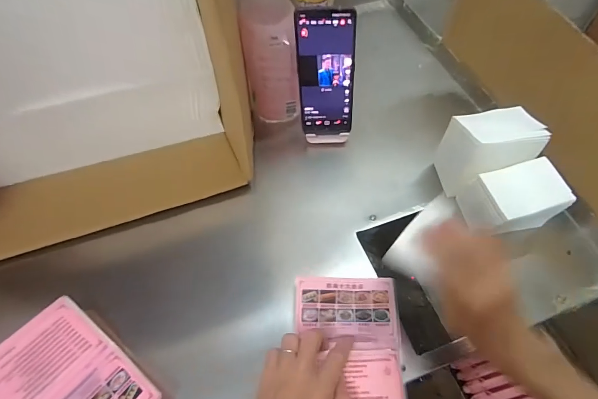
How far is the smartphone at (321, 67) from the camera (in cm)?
45.1
